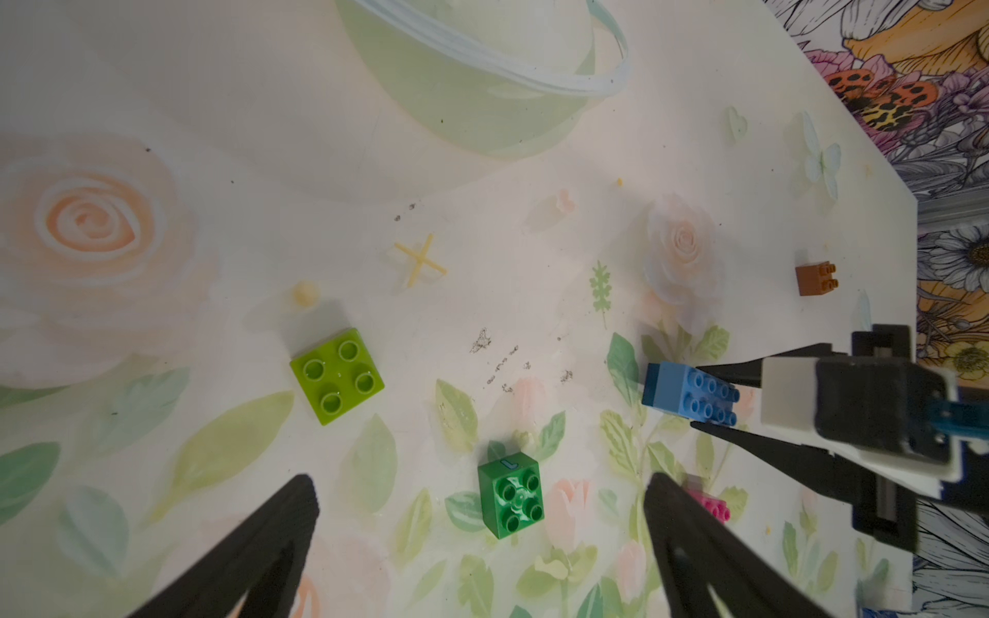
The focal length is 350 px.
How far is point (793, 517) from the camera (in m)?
0.362
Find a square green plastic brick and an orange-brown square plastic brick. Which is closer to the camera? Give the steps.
Square green plastic brick: pixel (338, 376), depth ≈ 16.2 cm
Orange-brown square plastic brick: pixel (815, 281), depth ≈ 38.7 cm
Compare the depths: 16.2 < 38.7
Closer: square green plastic brick
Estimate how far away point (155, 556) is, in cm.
14.4
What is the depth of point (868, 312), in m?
0.483
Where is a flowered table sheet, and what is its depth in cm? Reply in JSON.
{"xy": [204, 181], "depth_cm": 16.1}
